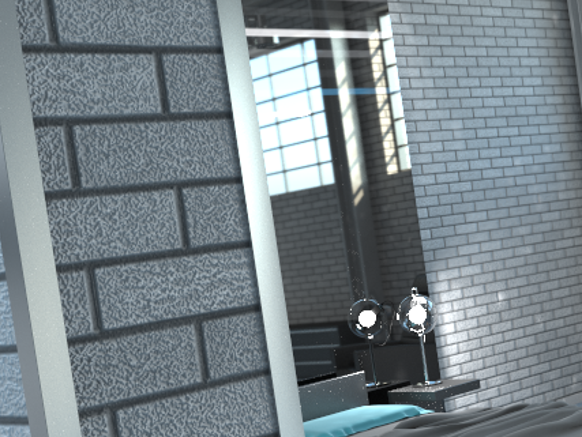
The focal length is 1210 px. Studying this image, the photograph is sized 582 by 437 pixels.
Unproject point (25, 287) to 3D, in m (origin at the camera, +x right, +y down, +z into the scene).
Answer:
(-0.25, 0.07, 1.17)

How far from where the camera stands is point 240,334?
4.37 ft

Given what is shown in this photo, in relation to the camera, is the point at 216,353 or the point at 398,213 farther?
the point at 398,213

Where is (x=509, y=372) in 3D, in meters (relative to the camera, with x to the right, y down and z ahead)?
(1.53, 1.08, 8.35)

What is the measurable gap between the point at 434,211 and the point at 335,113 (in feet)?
3.67

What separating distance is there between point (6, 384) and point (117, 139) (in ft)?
0.89

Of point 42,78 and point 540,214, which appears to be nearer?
point 42,78

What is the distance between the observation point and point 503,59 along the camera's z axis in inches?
341

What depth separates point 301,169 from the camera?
7150mm

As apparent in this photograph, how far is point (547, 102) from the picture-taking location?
29.3 ft

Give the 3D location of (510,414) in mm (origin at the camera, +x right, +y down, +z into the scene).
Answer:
(1059, 948, 5741)

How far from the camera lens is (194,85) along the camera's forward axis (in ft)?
4.37

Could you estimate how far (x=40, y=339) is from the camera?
118 cm

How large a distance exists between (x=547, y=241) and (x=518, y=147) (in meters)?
0.73

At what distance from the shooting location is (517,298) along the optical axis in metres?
8.49

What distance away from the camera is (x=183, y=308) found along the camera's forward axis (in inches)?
50.8

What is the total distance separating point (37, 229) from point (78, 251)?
0.16ft

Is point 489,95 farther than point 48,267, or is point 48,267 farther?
point 489,95

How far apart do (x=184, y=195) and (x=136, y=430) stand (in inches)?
10.0

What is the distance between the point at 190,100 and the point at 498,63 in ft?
24.7

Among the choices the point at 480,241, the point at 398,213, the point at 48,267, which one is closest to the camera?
the point at 48,267

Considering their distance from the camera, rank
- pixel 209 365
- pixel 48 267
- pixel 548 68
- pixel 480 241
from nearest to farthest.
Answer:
1. pixel 48 267
2. pixel 209 365
3. pixel 480 241
4. pixel 548 68

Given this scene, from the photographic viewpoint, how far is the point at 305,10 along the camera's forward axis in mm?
7309
